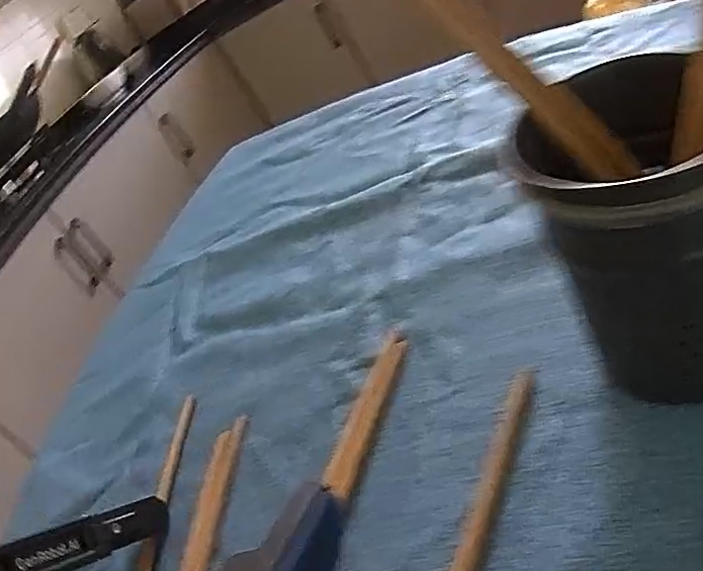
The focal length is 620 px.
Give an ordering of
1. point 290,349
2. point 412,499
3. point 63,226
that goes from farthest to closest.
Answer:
point 63,226
point 290,349
point 412,499

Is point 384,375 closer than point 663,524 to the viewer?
No

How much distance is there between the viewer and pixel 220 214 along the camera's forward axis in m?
0.559

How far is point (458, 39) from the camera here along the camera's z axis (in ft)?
0.610

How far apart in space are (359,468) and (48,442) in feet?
1.028

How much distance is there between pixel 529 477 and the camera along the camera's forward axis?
0.208 m

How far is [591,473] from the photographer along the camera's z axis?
0.642ft

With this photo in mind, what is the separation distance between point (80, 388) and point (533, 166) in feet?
1.370

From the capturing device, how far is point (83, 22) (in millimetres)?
1870

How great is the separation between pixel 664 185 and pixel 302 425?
0.685 feet

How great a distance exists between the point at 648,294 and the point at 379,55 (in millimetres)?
1497

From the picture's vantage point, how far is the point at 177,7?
5.101ft

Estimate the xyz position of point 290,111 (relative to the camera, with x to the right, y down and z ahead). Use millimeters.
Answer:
(-190, -493, 1737)

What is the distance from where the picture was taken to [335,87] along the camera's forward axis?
164.4cm

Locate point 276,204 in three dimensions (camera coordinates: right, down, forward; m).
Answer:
(-0.063, -0.065, 0.504)

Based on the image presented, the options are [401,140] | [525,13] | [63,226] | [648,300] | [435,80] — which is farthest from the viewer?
[525,13]

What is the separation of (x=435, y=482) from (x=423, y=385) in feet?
0.170

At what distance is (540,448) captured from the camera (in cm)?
21.5

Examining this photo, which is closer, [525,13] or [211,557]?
[211,557]

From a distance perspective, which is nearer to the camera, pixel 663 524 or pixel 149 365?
pixel 663 524

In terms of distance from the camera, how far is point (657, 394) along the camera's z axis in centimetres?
19.5

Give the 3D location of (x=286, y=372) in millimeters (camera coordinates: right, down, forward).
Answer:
(-36, 46, 332)

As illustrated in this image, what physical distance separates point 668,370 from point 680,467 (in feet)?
0.110
